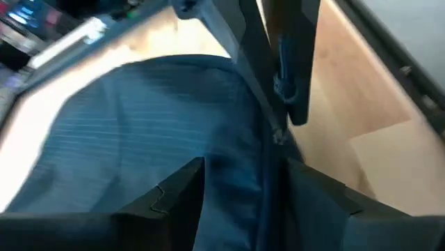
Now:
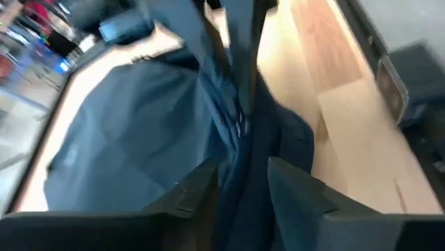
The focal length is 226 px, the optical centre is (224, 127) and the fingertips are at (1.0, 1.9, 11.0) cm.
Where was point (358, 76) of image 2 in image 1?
[402, 117]
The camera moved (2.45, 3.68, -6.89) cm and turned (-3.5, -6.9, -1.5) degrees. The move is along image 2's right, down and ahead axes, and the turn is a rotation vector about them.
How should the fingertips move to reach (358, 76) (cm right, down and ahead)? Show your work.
Same point in image 1: (402, 117)
Lens distortion: small
Without the rotation = (402, 117) rotated by (3.5, 6.9, 1.5) degrees = (452, 107)
Parallax in x = 452 - 358 = 94 px
Pixels from centre = 452 - 224 = 228 px
Depth = (focal length * move right - pixels from centre * move ahead) / parallax = (226 * 2.45 - 228 * (-6.89)) / 94 = (553.7 - (-1570.92)) / 94 = 2124.62 / 94 = 22.6 cm
Right of the camera ≈ 13.6 cm
Down from the camera ≈ -5.2 cm
From the fingertips = (right, down, depth) - fingertips = (13.6, -5.2, 22.6) - (1.0, 1.9, 11.0) = (12.6, -7.1, 11.6) cm
Between the fingers? no
